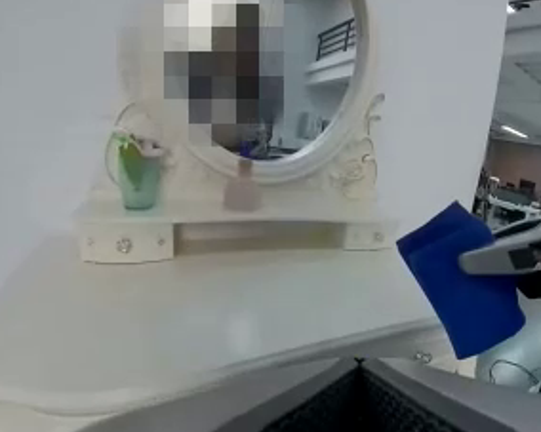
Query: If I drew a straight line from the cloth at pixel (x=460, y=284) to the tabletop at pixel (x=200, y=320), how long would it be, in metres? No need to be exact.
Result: It's about 0.34 metres.
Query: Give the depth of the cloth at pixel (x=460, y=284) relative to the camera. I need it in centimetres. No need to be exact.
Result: About 23 centimetres from the camera.
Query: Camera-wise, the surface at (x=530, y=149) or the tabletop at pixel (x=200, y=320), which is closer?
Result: The nearer one is the tabletop at pixel (x=200, y=320).
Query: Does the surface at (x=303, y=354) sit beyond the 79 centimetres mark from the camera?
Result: No
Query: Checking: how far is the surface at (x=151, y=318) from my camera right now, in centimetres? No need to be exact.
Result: The surface at (x=151, y=318) sits about 40 centimetres away.
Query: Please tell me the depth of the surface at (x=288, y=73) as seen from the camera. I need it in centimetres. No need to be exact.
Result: Approximately 67 centimetres.
